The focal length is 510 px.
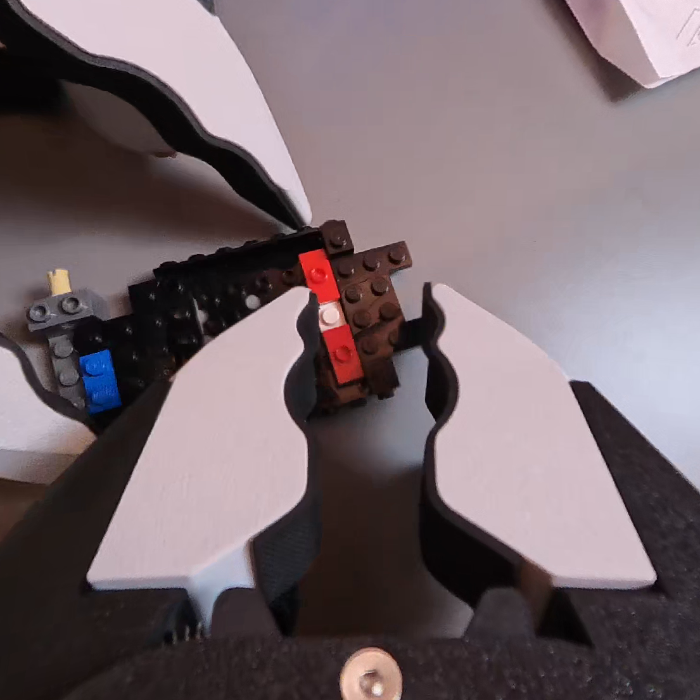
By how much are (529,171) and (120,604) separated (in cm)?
16.4

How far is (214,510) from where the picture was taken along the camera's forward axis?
0.239 ft

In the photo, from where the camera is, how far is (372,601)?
140 mm

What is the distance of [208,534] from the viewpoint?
0.228 ft

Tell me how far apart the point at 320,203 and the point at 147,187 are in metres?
0.054

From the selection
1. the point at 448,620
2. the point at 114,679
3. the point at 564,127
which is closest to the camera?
the point at 114,679

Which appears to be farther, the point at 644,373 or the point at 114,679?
the point at 644,373

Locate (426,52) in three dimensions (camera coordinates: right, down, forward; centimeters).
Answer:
(2.7, -10.6, 17.5)

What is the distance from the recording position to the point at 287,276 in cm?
14.6

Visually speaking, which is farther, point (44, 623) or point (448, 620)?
point (448, 620)

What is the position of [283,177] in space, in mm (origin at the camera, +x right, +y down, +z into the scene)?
(-17, -45, 130)

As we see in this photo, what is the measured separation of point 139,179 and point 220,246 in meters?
0.034

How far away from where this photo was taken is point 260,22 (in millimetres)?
174

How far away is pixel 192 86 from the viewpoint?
0.109 meters

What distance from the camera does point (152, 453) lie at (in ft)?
0.268

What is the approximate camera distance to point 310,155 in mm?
165
